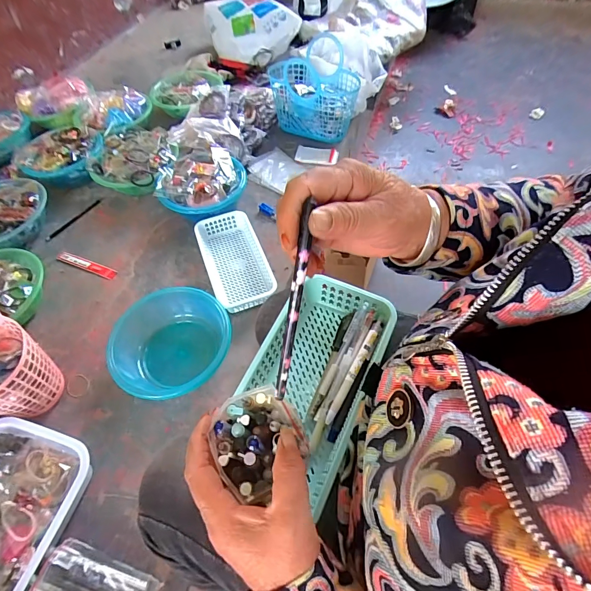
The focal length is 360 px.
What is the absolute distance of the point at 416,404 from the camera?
21.8 centimetres

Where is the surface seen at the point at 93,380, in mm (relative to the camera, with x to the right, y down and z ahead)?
(-400, 169, 710)

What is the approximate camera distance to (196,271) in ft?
2.821

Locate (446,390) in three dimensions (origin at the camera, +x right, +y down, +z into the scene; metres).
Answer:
(0.083, 0.052, 0.196)

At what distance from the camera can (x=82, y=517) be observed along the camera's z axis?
58.4 cm

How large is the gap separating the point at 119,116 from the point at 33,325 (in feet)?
2.395

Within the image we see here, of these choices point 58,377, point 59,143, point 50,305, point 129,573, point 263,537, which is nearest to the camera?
point 263,537

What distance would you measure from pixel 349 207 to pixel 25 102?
1.464 metres

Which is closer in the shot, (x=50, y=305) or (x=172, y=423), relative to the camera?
(x=172, y=423)

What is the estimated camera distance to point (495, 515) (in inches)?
6.02

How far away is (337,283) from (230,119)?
830 millimetres

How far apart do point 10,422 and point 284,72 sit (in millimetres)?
1145

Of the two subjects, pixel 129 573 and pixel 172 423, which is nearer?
pixel 129 573

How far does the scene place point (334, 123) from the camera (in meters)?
1.079

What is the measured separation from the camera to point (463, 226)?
278 millimetres

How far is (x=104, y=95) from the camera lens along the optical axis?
3.964 ft

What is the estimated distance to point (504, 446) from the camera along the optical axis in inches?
5.04

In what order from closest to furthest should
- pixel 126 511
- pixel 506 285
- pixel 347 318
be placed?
pixel 506 285, pixel 347 318, pixel 126 511

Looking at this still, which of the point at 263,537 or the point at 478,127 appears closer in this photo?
the point at 263,537

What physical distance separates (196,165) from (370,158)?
711mm

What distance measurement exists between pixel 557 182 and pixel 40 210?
109.9 centimetres

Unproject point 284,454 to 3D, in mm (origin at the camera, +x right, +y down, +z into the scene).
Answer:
(-7, 108, 243)

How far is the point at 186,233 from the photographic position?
0.917m
